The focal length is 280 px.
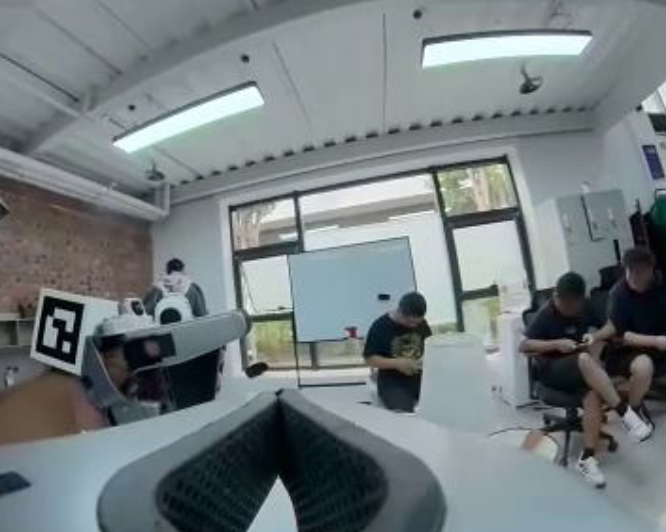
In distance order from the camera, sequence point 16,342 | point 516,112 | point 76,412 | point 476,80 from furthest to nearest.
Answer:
point 516,112 → point 476,80 → point 16,342 → point 76,412

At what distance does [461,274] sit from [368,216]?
124.7cm

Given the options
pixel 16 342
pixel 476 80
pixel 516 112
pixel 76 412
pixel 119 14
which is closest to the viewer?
pixel 76 412

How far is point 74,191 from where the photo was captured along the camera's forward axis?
6.921 feet

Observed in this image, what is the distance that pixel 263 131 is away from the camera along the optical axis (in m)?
2.56

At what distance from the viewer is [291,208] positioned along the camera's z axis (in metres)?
3.51

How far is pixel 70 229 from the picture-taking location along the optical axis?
217.8cm

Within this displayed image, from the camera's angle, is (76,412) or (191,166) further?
(191,166)

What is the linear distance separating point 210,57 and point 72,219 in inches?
91.74

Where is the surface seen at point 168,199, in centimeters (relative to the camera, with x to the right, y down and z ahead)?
(-210.5, -87.3, 324.4)

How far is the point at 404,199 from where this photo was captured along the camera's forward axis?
3.35 metres

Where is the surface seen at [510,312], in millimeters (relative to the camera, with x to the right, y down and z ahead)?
(1646, 428, 2518)

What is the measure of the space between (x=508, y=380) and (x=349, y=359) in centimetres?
165.8

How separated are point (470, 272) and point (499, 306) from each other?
51.2 cm

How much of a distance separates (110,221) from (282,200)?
2.16 metres

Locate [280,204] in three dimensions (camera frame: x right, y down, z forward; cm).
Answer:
(-65.8, -78.2, 353.2)

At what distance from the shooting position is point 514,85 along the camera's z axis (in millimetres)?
2309

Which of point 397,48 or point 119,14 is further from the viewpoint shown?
point 397,48

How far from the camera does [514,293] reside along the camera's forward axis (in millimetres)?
2495

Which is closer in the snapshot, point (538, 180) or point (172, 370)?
point (172, 370)

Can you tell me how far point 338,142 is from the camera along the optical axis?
3.07m

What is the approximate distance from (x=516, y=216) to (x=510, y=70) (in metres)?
1.61

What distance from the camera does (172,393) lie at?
0.754 feet
